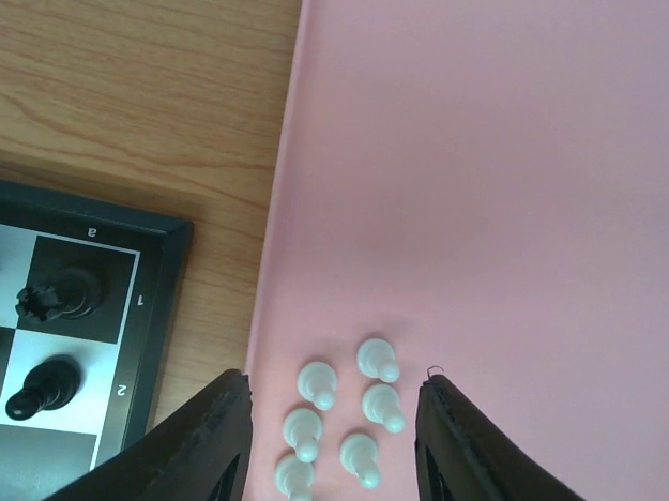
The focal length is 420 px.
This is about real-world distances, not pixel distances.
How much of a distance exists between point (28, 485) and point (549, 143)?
23.9cm

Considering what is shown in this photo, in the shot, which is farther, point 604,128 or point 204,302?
point 604,128

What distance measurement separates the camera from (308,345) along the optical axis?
0.17 meters

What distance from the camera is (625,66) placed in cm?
19.2

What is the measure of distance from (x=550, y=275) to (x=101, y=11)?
213mm

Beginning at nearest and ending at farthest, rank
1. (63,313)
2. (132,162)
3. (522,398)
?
(63,313) → (132,162) → (522,398)

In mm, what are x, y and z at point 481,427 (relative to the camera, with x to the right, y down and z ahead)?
(23, 28, 66)

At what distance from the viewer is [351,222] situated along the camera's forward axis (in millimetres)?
170

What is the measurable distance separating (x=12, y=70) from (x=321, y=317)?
14.5 centimetres

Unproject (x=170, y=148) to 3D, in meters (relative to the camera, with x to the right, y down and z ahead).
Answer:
(-0.063, -0.039, 0.160)

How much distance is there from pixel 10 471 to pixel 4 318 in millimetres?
51

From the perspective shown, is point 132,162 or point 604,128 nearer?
point 132,162

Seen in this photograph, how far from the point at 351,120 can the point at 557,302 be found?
12.2 cm

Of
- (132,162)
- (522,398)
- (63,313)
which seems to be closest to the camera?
(63,313)

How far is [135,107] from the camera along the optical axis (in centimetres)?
15.7

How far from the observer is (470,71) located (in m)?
0.18

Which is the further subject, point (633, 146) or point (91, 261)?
point (633, 146)

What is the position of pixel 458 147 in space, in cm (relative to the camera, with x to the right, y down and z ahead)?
(5.3, -4.4, 17.8)

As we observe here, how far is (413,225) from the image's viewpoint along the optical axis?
6.90 inches

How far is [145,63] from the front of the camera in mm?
158

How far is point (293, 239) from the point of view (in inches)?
6.53

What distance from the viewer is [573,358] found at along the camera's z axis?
190mm
